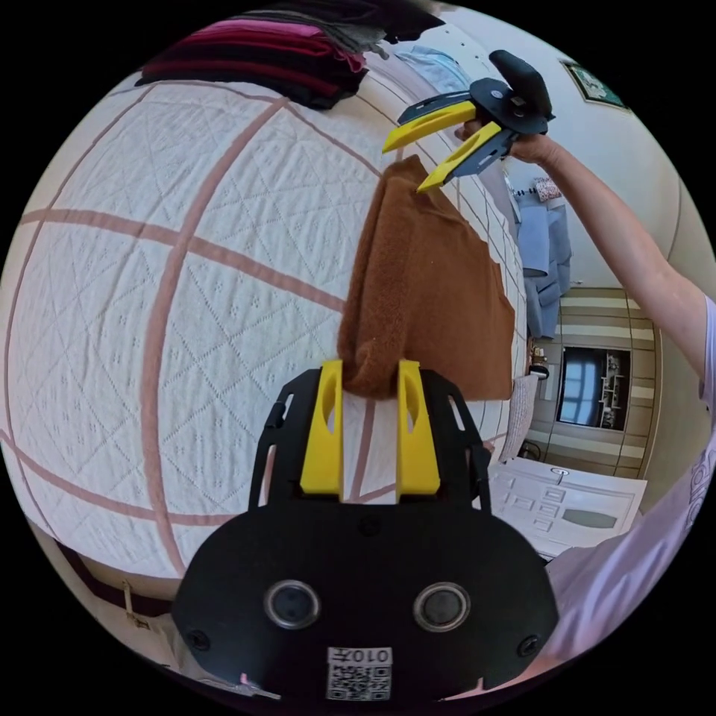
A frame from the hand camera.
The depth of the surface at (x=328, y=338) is 180 millimeters.
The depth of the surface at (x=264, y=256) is 139 millimeters.
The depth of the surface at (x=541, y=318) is 2422 millimeters.
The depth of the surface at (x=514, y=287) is 676 millimeters.
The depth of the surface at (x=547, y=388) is 2685 millimeters.
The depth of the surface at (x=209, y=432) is 124 millimeters.
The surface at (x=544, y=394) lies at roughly 2715 millimeters from the camera.
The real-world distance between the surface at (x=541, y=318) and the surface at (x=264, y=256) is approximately 3708 millimeters.
